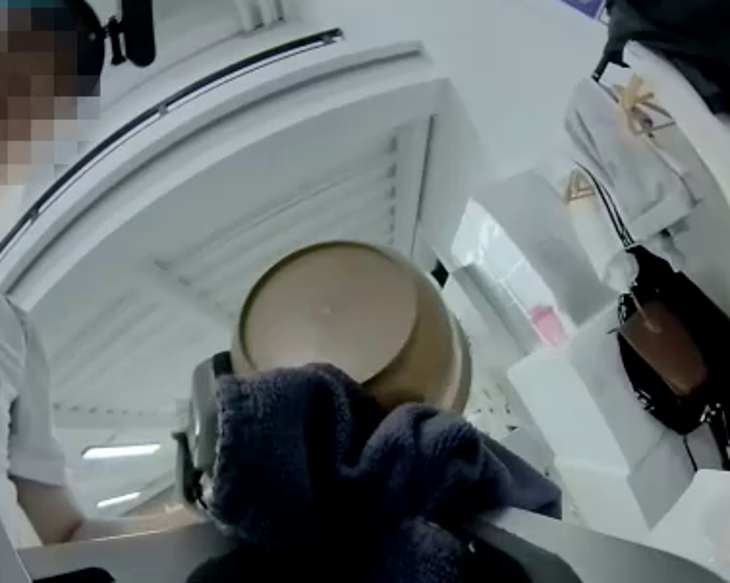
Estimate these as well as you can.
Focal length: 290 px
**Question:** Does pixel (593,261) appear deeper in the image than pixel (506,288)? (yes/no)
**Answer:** No.

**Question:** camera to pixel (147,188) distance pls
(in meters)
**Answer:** Approx. 1.197 meters.

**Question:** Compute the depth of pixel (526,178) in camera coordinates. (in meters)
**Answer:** Approx. 1.143 meters.

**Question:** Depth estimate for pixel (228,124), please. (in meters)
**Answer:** Approx. 1.304 meters.

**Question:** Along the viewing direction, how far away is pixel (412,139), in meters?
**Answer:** Approx. 1.840 meters.

